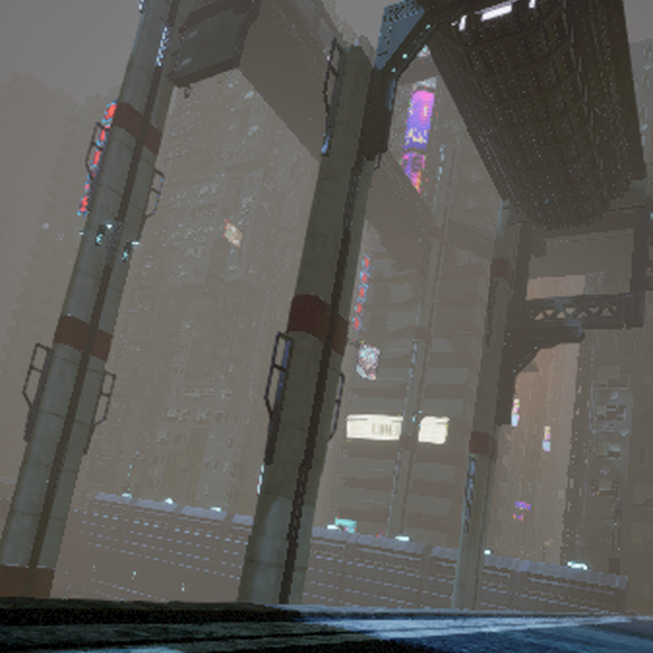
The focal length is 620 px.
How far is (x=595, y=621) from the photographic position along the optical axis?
13606 millimetres

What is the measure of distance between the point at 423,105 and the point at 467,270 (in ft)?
71.6

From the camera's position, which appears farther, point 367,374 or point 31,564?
point 367,374

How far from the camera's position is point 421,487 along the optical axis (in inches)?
2215

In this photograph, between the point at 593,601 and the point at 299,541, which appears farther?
the point at 593,601

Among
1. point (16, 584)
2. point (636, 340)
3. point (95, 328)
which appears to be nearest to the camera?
point (16, 584)

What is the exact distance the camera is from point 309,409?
16.6 m

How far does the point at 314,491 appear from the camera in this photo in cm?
1676

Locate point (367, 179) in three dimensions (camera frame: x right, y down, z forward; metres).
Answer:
(1.18, -4.37, 20.00)

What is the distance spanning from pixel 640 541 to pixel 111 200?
4386cm

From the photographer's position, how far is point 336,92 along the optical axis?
1923 cm

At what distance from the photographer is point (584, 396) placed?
52.3 m

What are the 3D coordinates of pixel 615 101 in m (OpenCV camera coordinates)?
(10.09, -7.69, 23.81)

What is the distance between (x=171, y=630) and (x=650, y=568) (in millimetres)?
51422

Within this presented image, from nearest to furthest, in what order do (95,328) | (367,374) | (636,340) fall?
(95,328)
(636,340)
(367,374)

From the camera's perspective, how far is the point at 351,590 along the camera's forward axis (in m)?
42.4

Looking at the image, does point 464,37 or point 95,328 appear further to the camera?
point 95,328

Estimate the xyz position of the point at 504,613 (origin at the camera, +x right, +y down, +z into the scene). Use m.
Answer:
(2.88, 4.67, 9.64)

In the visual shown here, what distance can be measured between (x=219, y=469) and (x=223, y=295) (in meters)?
23.0

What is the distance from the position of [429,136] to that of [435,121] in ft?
19.9

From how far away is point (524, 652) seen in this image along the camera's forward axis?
4.85 meters

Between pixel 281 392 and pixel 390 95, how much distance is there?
9.53 m

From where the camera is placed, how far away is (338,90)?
1925cm
